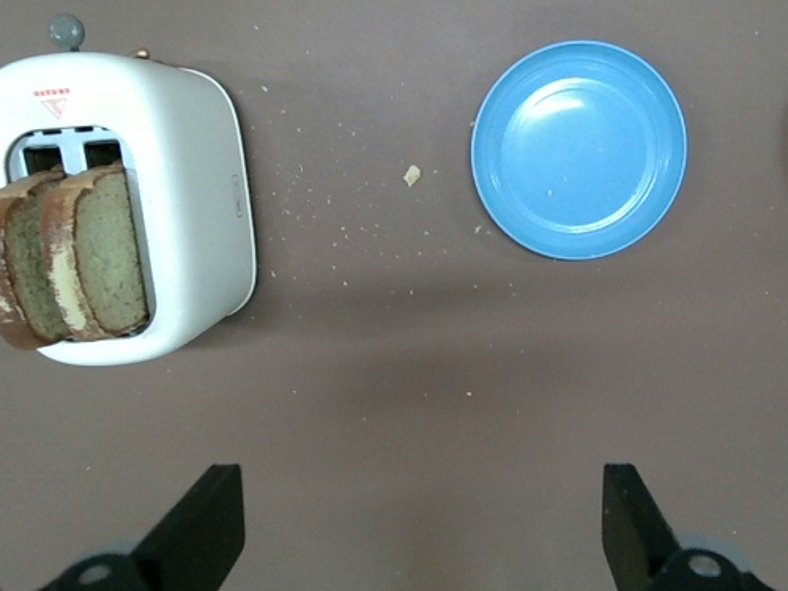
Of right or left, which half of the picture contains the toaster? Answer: left
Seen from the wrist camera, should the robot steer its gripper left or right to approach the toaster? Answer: left
